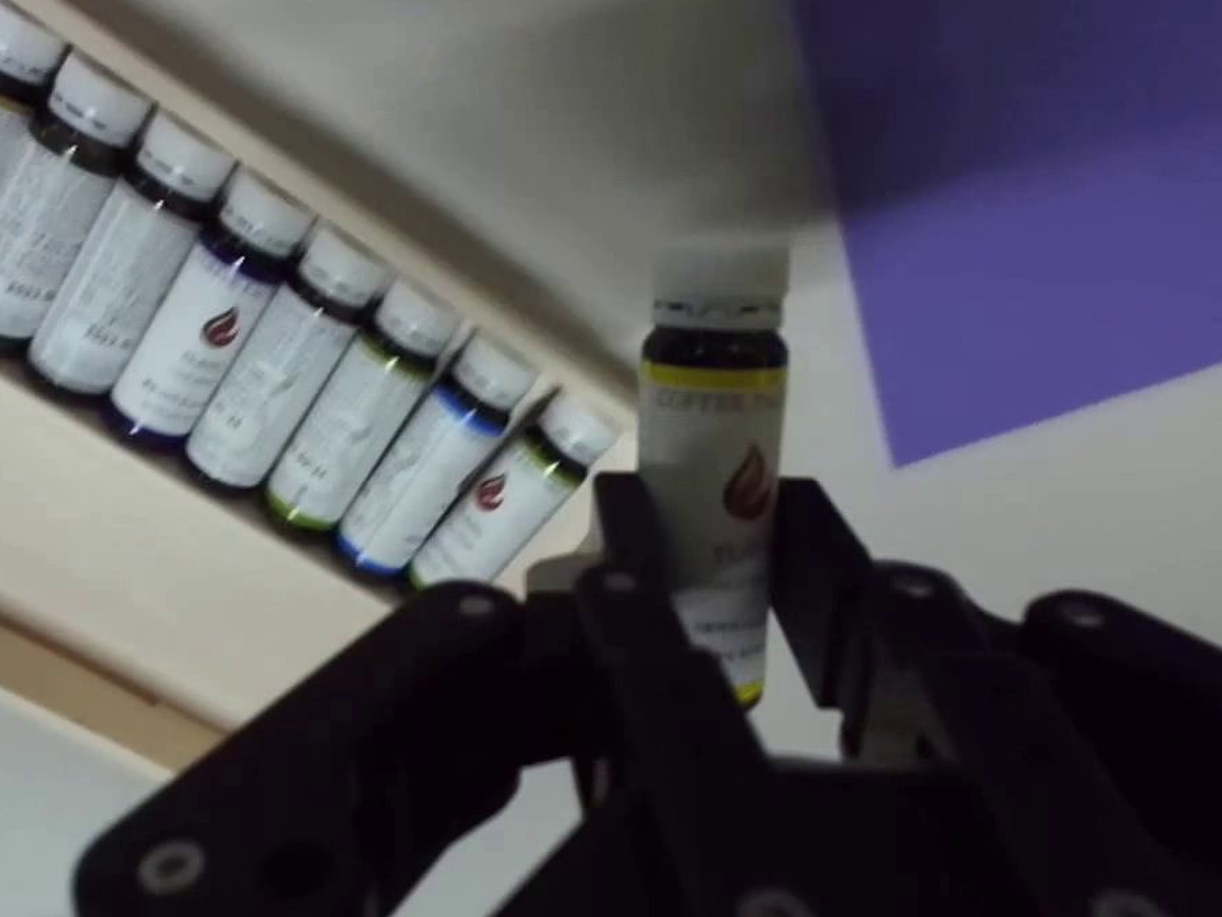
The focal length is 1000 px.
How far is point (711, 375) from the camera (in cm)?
15.7
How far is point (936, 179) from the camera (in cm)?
28.1
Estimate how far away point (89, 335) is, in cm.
26.2
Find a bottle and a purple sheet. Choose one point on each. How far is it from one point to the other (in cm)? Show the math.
Bottle: at (711, 439), depth ≈ 15.8 cm
Purple sheet: at (1085, 209), depth ≈ 28.5 cm
Offset in the image plane ≈ 14.5 cm
Depth offset = 28.5 − 15.8 = 12.7 cm
Straight-line distance = √(offset in the image plane² + depth offset²) = √(14.5² + 12.7²) = 19.3 cm
